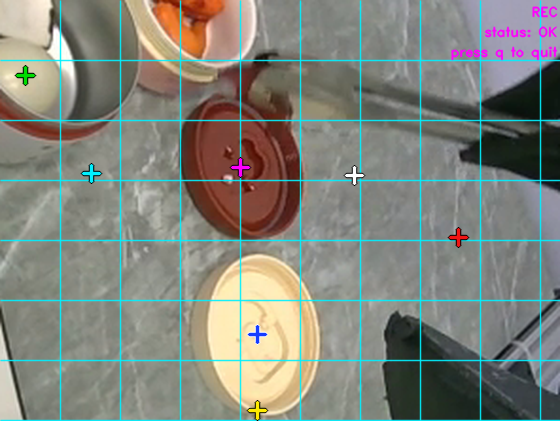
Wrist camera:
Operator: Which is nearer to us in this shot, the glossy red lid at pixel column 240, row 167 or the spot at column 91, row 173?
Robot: The spot at column 91, row 173
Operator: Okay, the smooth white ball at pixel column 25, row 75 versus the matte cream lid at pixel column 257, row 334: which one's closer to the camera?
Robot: The smooth white ball
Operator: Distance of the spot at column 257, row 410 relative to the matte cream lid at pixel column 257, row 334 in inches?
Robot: 2.3 inches
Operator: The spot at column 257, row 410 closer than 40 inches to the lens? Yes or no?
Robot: Yes
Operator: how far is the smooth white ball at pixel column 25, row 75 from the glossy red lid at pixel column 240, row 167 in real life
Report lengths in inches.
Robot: 8.5 inches
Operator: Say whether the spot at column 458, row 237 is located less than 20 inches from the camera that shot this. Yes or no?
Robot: No
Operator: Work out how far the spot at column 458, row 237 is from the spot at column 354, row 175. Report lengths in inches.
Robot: 7.1 inches
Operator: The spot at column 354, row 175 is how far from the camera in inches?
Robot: 27.5 inches
